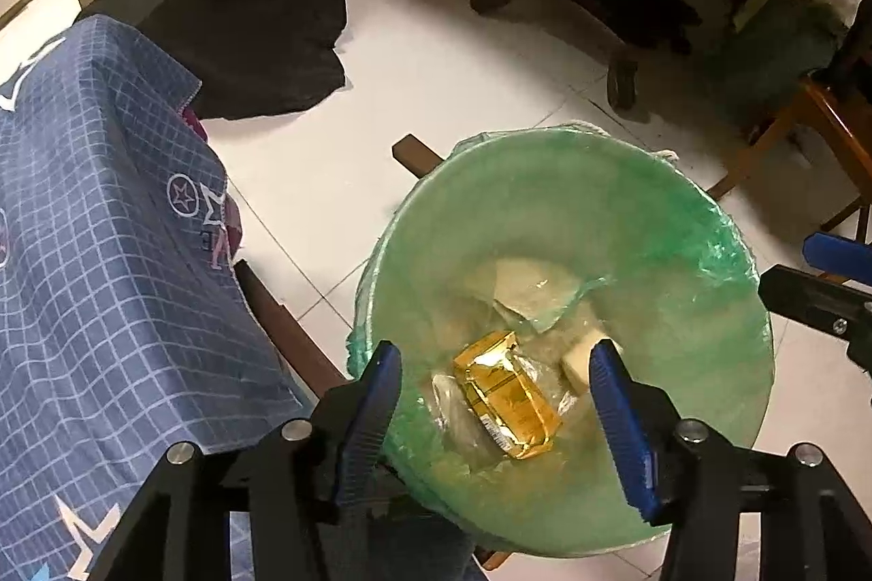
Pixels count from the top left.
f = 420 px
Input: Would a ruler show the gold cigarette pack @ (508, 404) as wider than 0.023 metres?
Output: Yes.
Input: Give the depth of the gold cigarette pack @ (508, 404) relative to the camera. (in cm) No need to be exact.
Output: 29 centimetres.
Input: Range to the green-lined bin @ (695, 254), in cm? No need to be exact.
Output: 26 centimetres.
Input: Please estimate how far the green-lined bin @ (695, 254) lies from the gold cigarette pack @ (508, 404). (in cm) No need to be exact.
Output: 17 centimetres.
